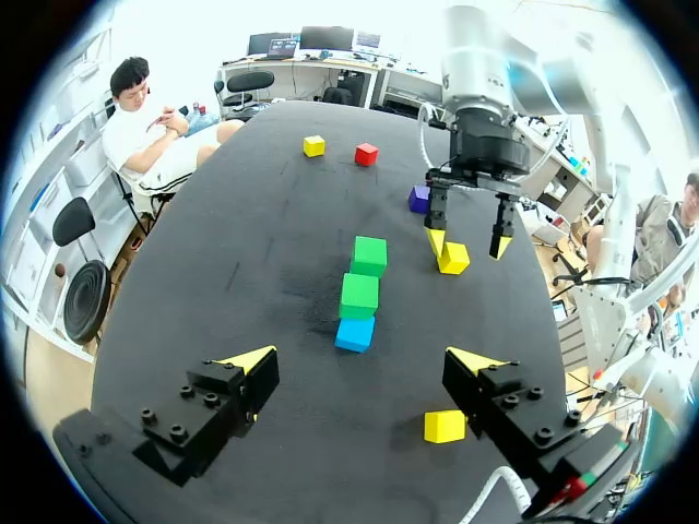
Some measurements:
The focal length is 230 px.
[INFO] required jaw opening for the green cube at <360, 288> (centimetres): 3.1
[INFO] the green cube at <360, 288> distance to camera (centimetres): 19.4
